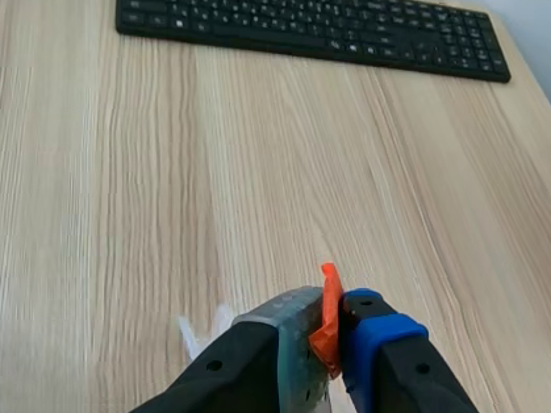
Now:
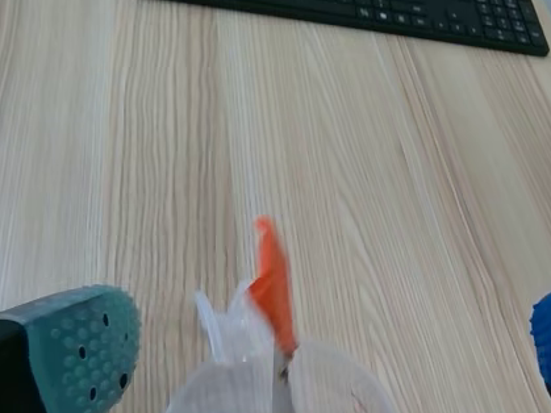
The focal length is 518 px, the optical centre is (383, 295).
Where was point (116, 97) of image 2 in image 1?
[101, 132]
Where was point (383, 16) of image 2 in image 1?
[353, 48]
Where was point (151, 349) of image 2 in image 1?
[140, 369]
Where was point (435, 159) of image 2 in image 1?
[404, 184]
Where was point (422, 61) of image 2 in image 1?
[390, 89]
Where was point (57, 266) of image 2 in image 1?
[49, 294]
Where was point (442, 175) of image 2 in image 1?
[410, 199]
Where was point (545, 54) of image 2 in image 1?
[507, 81]
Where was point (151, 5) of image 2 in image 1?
[133, 43]
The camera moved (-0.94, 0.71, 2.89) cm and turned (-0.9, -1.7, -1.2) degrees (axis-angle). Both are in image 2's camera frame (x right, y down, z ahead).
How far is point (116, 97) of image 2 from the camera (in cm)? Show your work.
In image 1: (101, 132)
Lens distortion: small
Corrected for the turn = (101, 132) rotated by (0.9, 1.7, 1.2) degrees = (123, 120)
Disparity in y = 120 - 97 = 23 px
Pixels from centre = 120 - 295 = -175 px
Depth = (focal length · move down - pixels from centre · move ahead) / disparity = (518 · 0.71 - (-175) · 2.89) / 23 = (367.78 - (-505.75)) / 23 = 873.53 / 23 = 38.0 cm
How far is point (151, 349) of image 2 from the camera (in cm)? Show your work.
In image 1: (140, 369)
Lens distortion: small
Corrected for the turn = (140, 369) rotated by (0.9, 1.7, 1.2) degrees = (158, 355)
Disparity in x = 158 - 151 = 7 px, too small to triangulate
Depth ≈ 28.9 cm
